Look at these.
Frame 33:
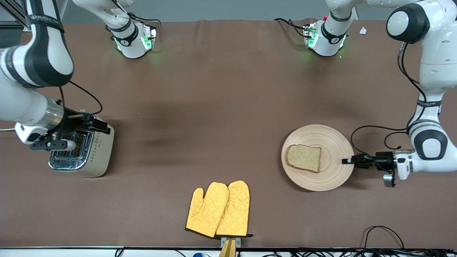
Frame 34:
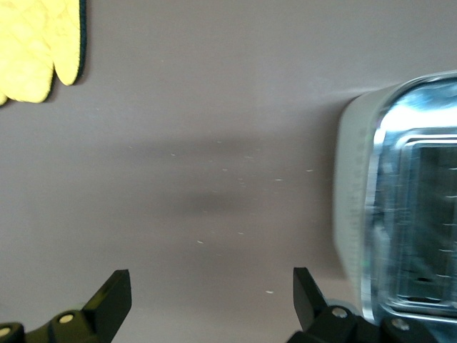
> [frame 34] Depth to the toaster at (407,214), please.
9.1 inches.
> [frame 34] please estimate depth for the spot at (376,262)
9.7 inches.
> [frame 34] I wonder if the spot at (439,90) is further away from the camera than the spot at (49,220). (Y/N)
N.
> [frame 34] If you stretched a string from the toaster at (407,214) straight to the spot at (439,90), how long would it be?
4.0 inches.
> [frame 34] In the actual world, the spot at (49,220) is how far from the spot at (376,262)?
22.3 inches.
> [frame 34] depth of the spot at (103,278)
21.1 inches.
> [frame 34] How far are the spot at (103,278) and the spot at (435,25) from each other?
26.4 inches.
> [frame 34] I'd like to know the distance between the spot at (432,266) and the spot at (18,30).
25.8 inches.
